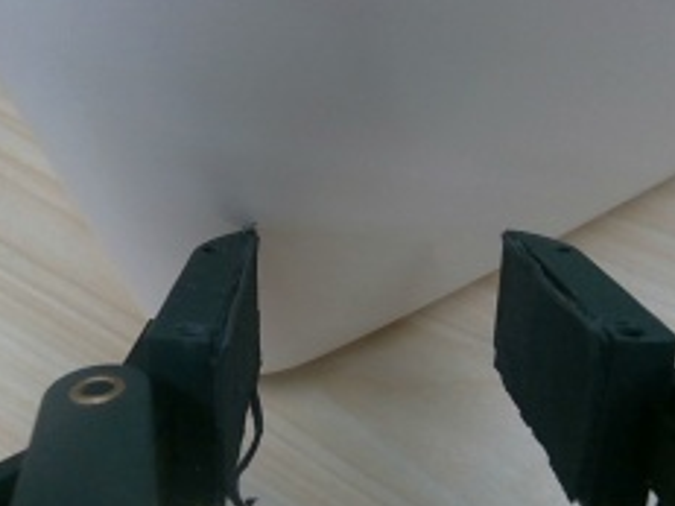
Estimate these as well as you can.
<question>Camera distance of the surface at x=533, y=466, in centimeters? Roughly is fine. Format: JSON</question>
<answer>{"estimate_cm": 17}</answer>
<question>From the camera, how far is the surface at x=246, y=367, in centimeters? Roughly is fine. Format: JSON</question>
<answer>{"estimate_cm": 9}</answer>
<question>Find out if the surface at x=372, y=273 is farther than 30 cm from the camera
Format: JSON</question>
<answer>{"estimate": false}</answer>
